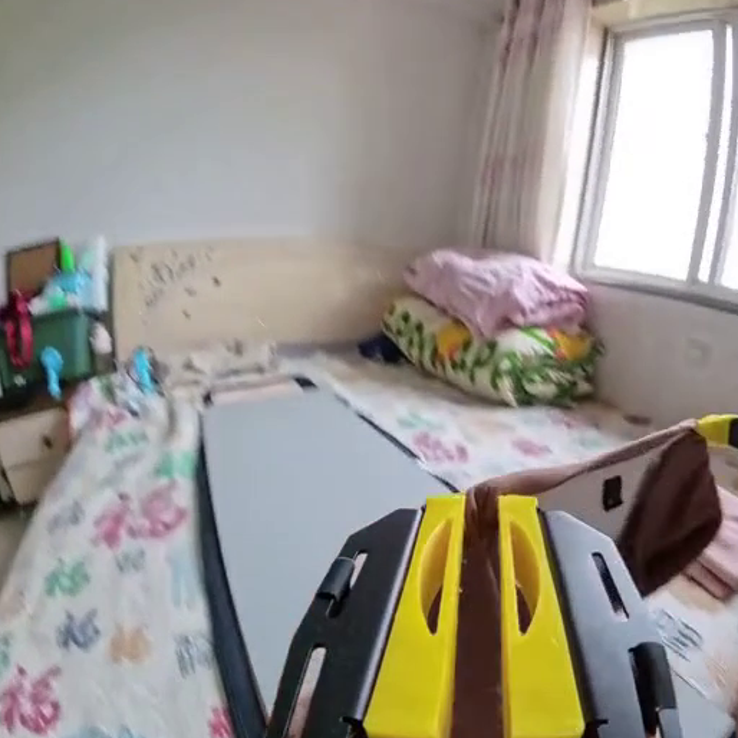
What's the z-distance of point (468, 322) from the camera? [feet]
6.1 feet.
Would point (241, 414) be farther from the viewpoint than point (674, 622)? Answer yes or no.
Yes.
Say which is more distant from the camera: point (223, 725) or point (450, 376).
Point (450, 376).
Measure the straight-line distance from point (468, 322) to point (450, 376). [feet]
0.9 feet.
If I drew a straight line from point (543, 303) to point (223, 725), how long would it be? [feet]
6.0 feet.
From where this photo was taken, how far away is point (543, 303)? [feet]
5.7 feet.
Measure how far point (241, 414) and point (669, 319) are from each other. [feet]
6.0 feet.
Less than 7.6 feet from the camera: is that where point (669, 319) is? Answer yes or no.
Yes.
